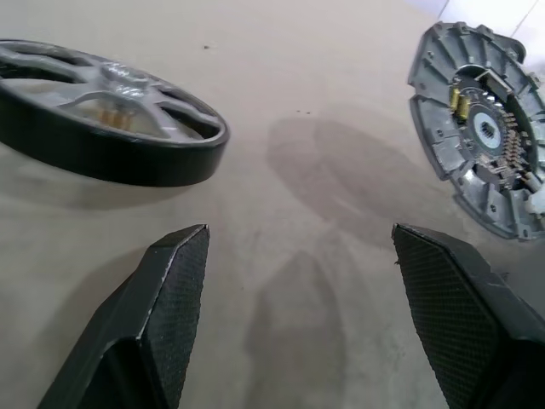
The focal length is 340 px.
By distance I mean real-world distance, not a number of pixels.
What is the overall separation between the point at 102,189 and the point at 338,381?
0.324 feet

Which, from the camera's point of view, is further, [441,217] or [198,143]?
[441,217]

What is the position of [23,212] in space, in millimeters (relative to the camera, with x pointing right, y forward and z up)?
(-76, 103, -1)

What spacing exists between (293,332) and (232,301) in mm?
21

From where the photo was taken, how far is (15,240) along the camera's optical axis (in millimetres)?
96

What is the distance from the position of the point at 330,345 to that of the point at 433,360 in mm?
31

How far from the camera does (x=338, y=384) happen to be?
9.6cm

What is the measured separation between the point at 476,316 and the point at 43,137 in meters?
0.11

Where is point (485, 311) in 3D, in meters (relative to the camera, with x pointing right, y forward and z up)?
(0.038, 0.060, -0.018)

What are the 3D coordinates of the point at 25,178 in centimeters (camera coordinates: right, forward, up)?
(-8.2, 11.2, 1.0)

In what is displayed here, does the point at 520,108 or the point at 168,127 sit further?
the point at 520,108

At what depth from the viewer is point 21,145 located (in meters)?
0.09

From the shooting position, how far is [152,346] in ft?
0.20

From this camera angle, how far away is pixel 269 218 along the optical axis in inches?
5.30

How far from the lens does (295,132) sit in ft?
0.60

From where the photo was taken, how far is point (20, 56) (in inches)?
4.34

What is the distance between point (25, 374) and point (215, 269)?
0.05 m

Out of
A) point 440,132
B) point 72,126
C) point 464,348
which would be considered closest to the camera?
point 464,348

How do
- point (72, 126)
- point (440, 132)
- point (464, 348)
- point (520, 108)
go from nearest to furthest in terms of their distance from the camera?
point (464, 348) → point (72, 126) → point (440, 132) → point (520, 108)

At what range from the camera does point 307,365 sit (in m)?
0.10

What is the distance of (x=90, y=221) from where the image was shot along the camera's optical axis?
10.8cm

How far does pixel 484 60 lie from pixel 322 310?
12.2 cm

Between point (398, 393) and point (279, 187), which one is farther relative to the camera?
point (279, 187)
